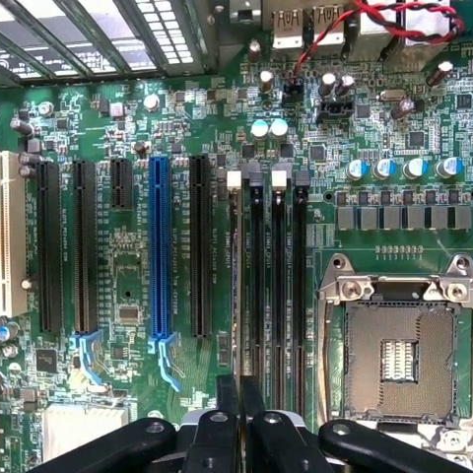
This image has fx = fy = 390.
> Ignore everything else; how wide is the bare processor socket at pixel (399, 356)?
To fit around the bare processor socket at pixel (399, 356), the fingers should spread 0.048 m.
